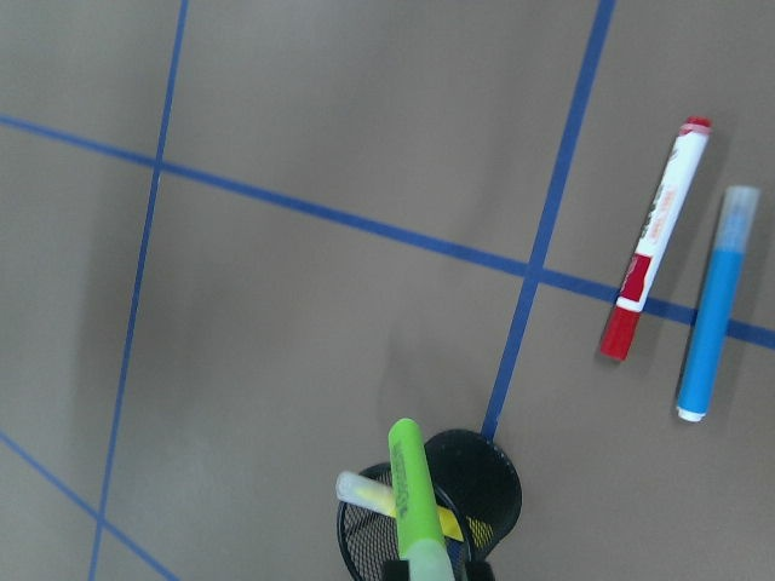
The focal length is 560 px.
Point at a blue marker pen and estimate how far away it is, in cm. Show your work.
Pixel: (741, 199)
Endpoints: (688, 420), (744, 186)
Apparent span = √((744 − 688)² + (420 − 186)²) = 241 px
Physical span ≈ 13.5 cm
Depth = focal length × physical span / apparent span = 560 × 13.5 / 241 = 31.4 cm
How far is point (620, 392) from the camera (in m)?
0.348
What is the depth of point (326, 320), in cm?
46.3
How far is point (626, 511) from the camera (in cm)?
34.7
